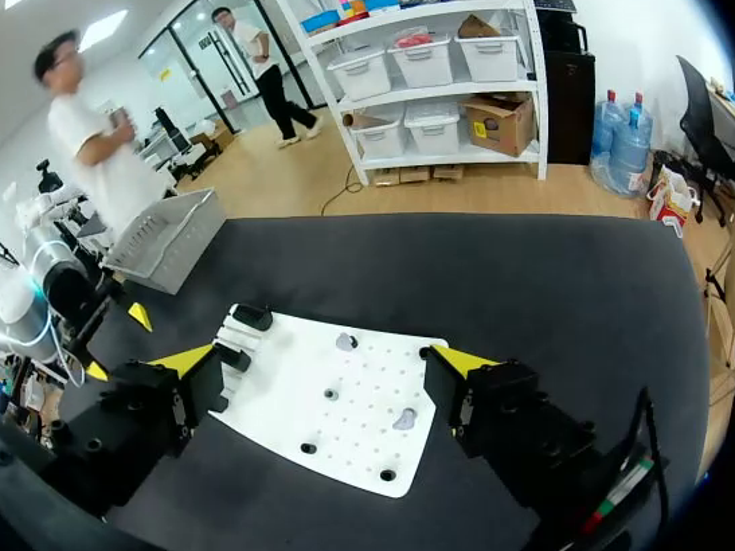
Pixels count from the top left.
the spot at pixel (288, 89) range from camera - 119.9 in
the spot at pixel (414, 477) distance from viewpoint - 7.9 in
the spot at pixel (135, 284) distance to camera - 21.2 in
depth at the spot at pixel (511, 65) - 36.0 in
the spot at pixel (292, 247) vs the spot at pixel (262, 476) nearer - the spot at pixel (262, 476)
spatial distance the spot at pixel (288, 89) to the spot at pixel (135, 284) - 139.7 in
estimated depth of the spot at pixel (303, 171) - 87.4 in
